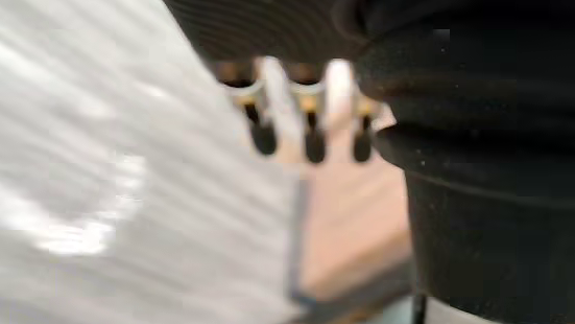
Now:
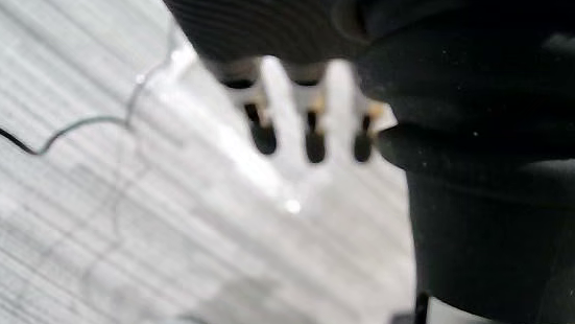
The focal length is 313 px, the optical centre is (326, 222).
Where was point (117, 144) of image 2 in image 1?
out of view
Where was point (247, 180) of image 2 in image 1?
[4, 221]
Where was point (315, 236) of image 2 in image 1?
[123, 278]
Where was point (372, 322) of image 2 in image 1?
out of view
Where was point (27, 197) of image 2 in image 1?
out of view
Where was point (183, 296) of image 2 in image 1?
out of view
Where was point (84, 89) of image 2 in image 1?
out of view
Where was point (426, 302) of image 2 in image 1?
on the gripper
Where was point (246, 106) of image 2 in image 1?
on the gripper
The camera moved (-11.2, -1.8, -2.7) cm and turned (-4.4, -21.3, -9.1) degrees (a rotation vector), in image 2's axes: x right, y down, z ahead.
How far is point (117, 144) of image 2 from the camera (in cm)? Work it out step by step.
Same point in image 1: out of view, so can't triangulate
Estimated depth ≈ 52.9 cm
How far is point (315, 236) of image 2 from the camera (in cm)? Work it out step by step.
Same point in image 1: (123, 278)
Lens distortion: small
With the camera's turn undone = (123, 278) rotated by (4.4, 21.3, 9.1) degrees = (258, 228)
Disparity in x = 258 − 315 = -57 px
Pixels from centre = 258 − 326 = -68 px
Depth = (focal length × move right − pixels from centre × move ahead) ÷ disparity = (313 × (-11.2) − (-68) × (-2.7)) ÷ (-57) = (-3505.6 − 183.6) ÷ (-57) = -3689.2 ÷ (-57) = 64.7 cm
